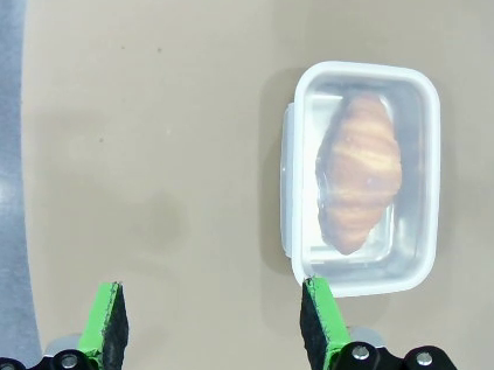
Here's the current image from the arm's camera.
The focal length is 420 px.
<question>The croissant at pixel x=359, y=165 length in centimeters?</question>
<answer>13.8 cm</answer>
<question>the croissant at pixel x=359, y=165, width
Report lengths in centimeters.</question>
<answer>7.7 cm</answer>
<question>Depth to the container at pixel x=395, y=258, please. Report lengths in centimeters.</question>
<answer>39.5 cm</answer>
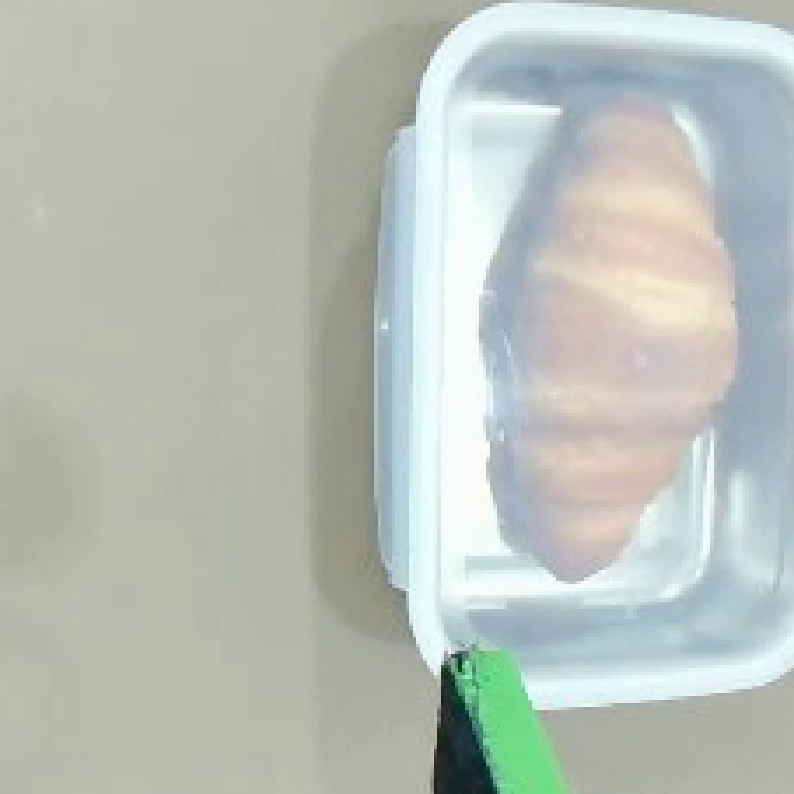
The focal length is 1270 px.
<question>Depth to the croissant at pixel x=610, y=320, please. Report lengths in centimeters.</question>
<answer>38.4 cm</answer>
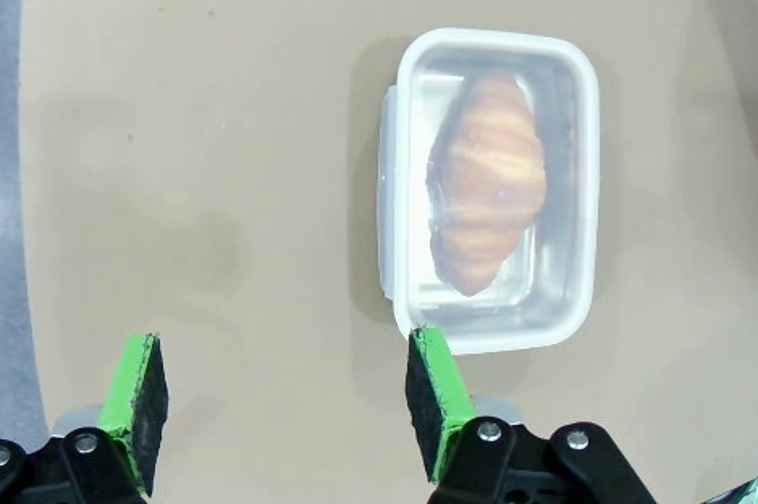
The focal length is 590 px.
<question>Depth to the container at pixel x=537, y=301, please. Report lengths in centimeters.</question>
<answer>39.5 cm</answer>
